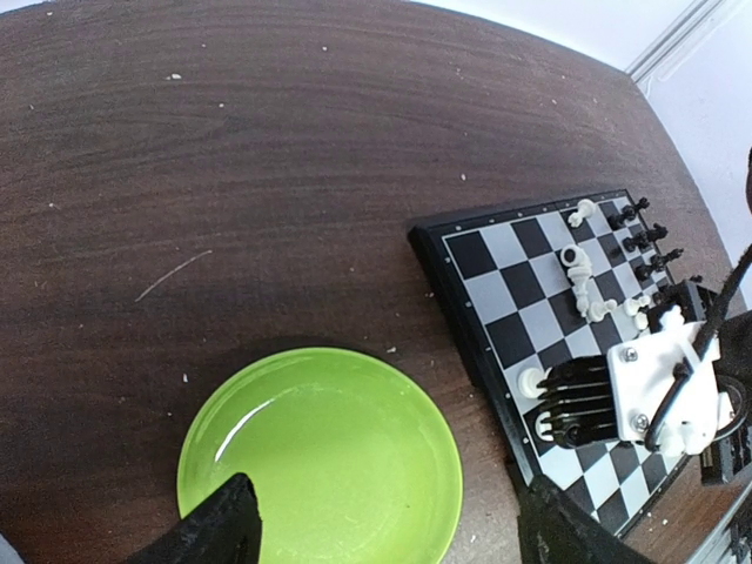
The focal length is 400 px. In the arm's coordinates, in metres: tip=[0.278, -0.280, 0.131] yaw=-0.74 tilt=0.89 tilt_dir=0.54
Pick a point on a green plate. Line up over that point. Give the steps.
Green plate: pixel (346, 449)
Going straight down, the gripper lands at: (318, 476)
Gap right in the image ~ 0.015 m
Gap up in the image ~ 0.016 m
Image right, in the arm's axes = (cos(yaw), sin(yaw)) = (cos(-0.74), sin(-0.74)) = (0.738, -0.674)
Image up, in the arm's axes = (-sin(yaw), cos(yaw)) = (0.674, 0.738)
Move = gap right * image right + gap up * image up = 0.015 * (0.738, -0.674) + 0.016 * (0.674, 0.738) = (0.022, 0.002) m
New position = tip + move = (0.278, -0.280) + (0.022, 0.002) = (0.300, -0.278) m
Length of the move = sqrt(0.022**2 + 0.002**2) = 0.022 m
Lined up already (within 0.02 m)? 0.022 >= 0.02, so no
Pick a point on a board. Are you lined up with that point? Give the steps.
Board: pixel (489, 261)
Going straight down, the gripper lands at: (318, 476)
Gap right in the image ~ 0.106 m
Gap up in the image ~ 0.140 m
Image right, in the arm's axes = (cos(yaw), sin(yaw)) = (cos(-0.74), sin(-0.74)) = (0.738, -0.674)
Image up, in the arm's axes = (-sin(yaw), cos(yaw)) = (0.674, 0.738)
Move = gap right * image right + gap up * image up = 0.106 * (0.738, -0.674) + 0.140 * (0.674, 0.738) = (0.173, 0.032) m
New position = tip + move = (0.278, -0.280) + (0.173, 0.032) = (0.451, -0.248) m
Length of the move = sqrt(0.173**2 + 0.032**2) = 0.176 m
Lined up (within 0.02 m)? 0.176 >= 0.02, so no
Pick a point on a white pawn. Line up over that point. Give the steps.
White pawn: pixel (585, 208)
Going straight down, the gripper lands at: (318, 476)
Gap right in the image ~ 0.209 m
Gap up in the image ~ 0.206 m
Image right, in the arm's axes = (cos(yaw), sin(yaw)) = (cos(-0.74), sin(-0.74)) = (0.738, -0.674)
Image up, in the arm's axes = (-sin(yaw), cos(yaw)) = (0.674, 0.738)
Move = gap right * image right + gap up * image up = 0.209 * (0.738, -0.674) + 0.206 * (0.674, 0.738) = (0.293, 0.011) m
New position = tip + move = (0.278, -0.280) + (0.293, 0.011) = (0.571, -0.269) m
Length of the move = sqrt(0.293**2 + 0.011**2) = 0.293 m
Lined up already (within 0.02 m)? 0.293 >= 0.02, so no
